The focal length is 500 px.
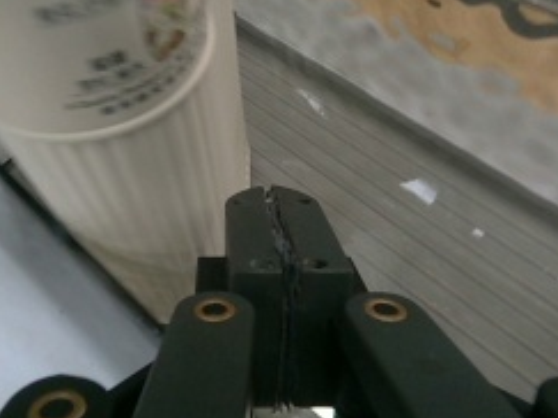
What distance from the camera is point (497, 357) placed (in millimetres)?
183

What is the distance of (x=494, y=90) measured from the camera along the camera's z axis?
19.5cm

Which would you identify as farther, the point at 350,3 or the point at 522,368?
the point at 350,3

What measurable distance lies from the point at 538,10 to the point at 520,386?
12.3 cm

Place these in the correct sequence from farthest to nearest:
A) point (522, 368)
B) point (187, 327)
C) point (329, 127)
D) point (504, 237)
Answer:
point (329, 127), point (504, 237), point (522, 368), point (187, 327)

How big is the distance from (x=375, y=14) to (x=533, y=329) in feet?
0.437

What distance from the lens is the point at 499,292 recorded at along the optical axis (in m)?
0.195

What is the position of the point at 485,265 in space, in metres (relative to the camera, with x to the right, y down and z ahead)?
(0.078, 0.021, 0.200)

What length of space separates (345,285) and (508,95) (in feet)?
0.475

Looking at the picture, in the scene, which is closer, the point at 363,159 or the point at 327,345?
the point at 327,345

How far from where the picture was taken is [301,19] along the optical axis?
240 millimetres

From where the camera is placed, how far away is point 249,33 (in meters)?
0.262

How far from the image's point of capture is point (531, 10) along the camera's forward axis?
164mm

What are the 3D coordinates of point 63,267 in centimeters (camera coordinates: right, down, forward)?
(-8.8, 2.4, 19.6)

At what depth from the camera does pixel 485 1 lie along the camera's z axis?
6.74 inches

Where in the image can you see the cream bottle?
(83, 72)

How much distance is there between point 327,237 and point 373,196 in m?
0.128

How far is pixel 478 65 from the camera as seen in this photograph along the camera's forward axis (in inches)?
7.54
